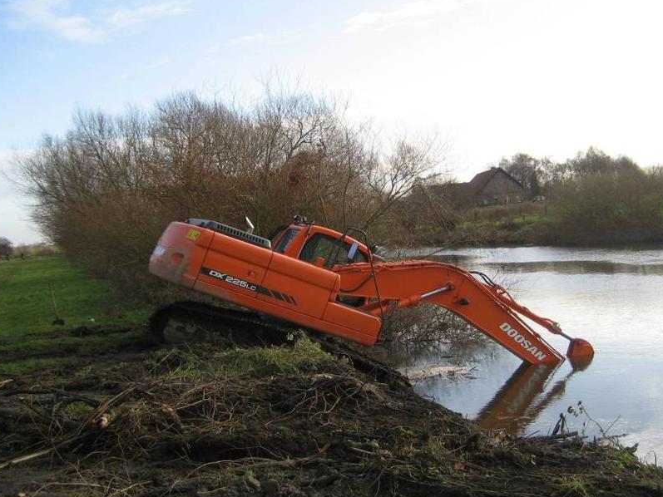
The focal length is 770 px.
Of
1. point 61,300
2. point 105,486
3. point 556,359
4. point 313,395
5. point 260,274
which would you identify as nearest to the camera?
point 105,486

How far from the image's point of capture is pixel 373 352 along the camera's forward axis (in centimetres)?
1417

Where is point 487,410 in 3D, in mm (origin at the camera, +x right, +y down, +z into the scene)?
(2049, 2131, 10098)

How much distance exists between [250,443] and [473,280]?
5838 mm

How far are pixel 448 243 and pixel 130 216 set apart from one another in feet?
25.8

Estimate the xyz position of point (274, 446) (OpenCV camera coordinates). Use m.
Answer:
(-0.46, 1.60, 6.20)

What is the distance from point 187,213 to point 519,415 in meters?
10.0

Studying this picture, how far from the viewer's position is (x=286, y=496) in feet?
16.4

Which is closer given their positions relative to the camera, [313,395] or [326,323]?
[313,395]

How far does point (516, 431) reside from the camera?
901 centimetres

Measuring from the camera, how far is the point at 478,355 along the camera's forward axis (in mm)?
14152

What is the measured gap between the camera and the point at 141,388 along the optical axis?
23.2 feet

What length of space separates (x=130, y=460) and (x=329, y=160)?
40.9 ft

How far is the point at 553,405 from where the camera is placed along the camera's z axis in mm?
10212

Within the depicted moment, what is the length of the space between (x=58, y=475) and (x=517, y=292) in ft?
50.0

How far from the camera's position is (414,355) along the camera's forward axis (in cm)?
1443

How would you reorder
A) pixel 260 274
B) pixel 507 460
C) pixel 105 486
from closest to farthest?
pixel 105 486, pixel 507 460, pixel 260 274

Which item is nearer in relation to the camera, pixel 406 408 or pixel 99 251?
pixel 406 408

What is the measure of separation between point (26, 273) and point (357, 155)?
3084cm

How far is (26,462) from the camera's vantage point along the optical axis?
5980 millimetres

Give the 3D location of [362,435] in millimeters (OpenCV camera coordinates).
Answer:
(263, 1593, 6555)

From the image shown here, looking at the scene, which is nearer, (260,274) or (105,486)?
(105,486)

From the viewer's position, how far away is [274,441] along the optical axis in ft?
20.5
